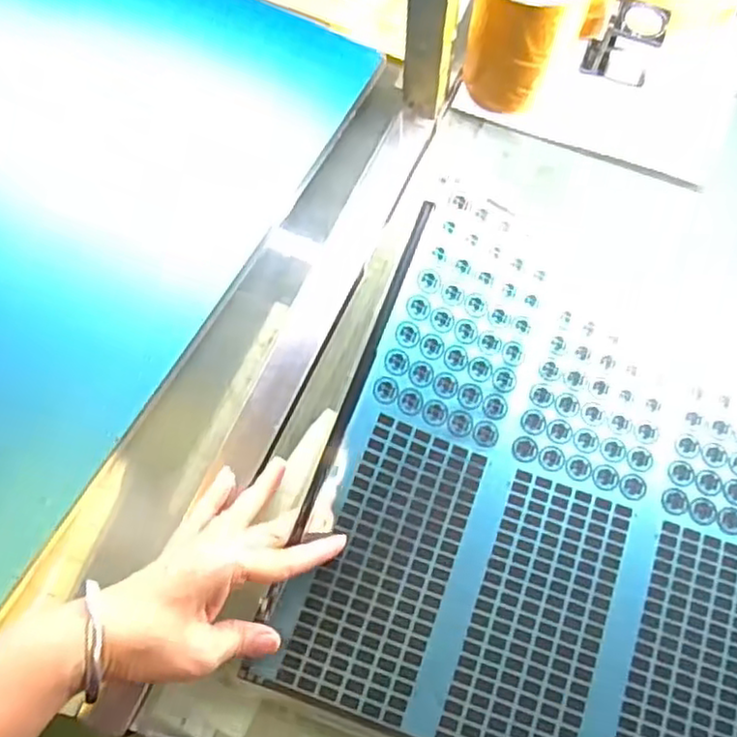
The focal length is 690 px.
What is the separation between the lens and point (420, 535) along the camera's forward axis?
42.8 cm

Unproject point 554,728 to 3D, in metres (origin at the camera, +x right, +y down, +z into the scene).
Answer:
(0.108, 0.209, 0.383)

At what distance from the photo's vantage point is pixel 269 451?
0.452 meters

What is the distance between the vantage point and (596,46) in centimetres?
58.9

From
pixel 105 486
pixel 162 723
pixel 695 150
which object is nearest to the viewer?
pixel 162 723

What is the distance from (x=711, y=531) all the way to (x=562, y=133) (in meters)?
0.331

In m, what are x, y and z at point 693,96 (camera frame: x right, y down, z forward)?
(0.272, -0.226, 0.576)

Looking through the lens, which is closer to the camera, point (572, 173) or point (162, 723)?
point (162, 723)

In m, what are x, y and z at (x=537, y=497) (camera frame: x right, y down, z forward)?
(0.110, 0.084, 0.439)

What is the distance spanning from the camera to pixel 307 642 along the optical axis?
40.4 centimetres

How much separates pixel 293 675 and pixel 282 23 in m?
0.515

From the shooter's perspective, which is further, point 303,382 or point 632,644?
point 303,382

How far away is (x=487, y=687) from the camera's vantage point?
15.50 inches

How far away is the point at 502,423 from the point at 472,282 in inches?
3.86

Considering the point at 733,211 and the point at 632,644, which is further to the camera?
the point at 733,211

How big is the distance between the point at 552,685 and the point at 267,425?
0.790 feet

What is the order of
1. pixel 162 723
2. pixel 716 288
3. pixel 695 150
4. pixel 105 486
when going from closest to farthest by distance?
pixel 162 723
pixel 105 486
pixel 716 288
pixel 695 150

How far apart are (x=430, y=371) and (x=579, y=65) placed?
318mm

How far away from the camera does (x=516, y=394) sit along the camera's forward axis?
464 mm

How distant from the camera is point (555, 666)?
397 millimetres

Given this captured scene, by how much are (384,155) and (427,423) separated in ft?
0.744

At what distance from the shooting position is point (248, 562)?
0.376 meters

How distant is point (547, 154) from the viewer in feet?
1.836
